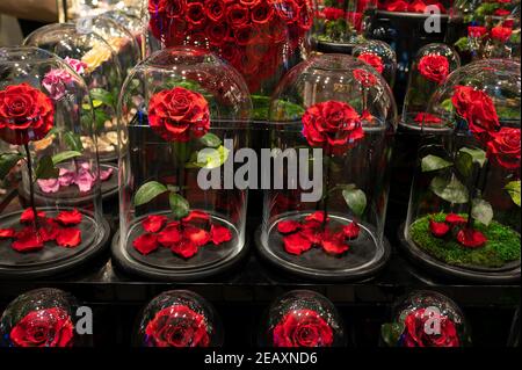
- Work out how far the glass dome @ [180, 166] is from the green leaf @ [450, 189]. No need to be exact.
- Around 13 inches, point to point.
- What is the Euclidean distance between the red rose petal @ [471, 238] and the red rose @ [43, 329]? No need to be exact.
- 20 inches
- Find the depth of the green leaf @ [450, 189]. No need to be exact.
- It's about 41 inches away.
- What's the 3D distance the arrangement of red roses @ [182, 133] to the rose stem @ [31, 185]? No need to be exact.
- Around 8 inches, point to point.
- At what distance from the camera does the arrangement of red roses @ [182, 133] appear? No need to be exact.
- 38 inches, roughly.
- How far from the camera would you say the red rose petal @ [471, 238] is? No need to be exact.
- Maybe 41 inches.
